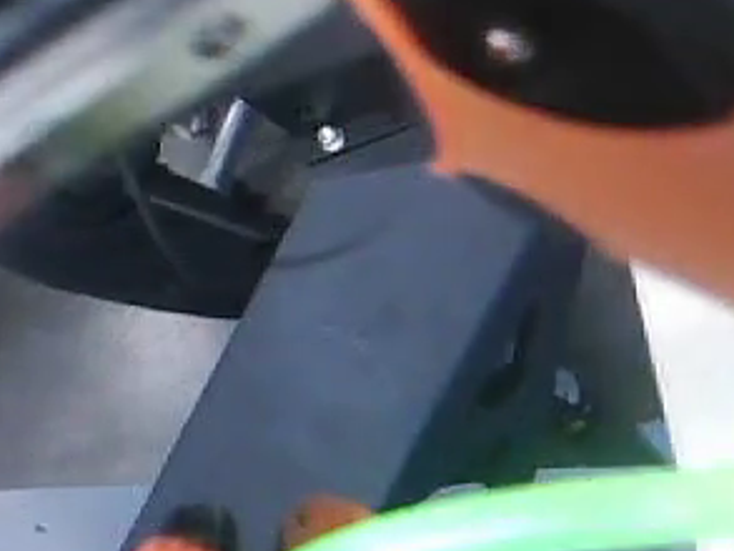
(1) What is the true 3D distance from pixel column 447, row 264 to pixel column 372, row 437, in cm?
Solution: 7.4 cm
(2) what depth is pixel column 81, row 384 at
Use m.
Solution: 1.726 m
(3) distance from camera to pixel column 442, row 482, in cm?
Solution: 47.8 cm
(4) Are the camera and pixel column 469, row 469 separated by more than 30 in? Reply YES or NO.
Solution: NO
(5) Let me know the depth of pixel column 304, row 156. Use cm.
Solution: 46.3 cm
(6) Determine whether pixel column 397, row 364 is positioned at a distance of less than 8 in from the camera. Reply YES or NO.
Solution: NO
